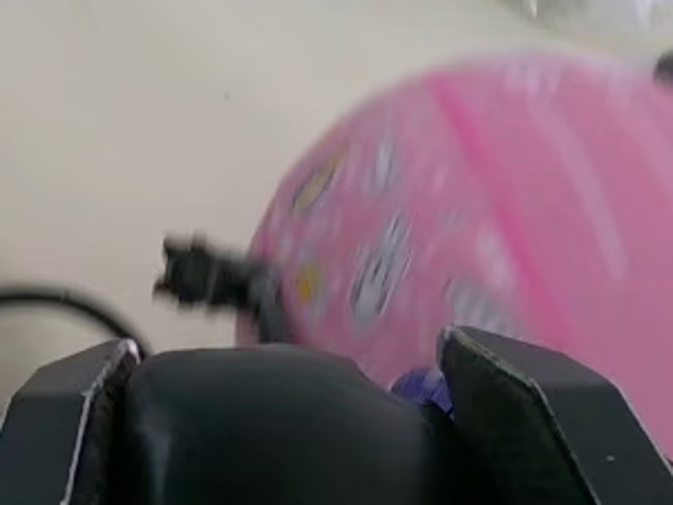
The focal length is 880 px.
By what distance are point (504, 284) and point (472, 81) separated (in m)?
0.074

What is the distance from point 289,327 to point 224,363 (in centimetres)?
16.3

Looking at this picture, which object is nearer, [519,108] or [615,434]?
[615,434]

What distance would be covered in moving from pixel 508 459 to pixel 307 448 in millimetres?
18

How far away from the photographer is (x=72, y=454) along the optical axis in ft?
0.219

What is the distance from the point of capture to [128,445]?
76 millimetres

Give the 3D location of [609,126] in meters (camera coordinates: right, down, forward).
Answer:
(0.075, -0.035, 0.256)

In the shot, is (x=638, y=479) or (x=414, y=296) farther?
(x=414, y=296)

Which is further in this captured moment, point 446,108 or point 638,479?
point 446,108

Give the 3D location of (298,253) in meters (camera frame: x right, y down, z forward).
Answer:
(-0.012, 0.000, 0.260)

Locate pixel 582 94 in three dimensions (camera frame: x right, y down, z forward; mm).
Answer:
(70, -45, 265)

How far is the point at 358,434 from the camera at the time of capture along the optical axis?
0.262 feet

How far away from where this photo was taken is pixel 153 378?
0.085 metres

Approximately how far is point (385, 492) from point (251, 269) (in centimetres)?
19.0

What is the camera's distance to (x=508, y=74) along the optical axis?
274 millimetres

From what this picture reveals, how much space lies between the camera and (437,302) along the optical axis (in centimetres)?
23.2

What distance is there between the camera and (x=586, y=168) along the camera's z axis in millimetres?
245

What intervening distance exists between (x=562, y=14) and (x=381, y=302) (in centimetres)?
54.1

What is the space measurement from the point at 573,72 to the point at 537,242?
0.227ft

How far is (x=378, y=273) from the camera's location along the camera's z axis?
0.241 m

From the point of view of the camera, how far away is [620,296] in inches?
9.06
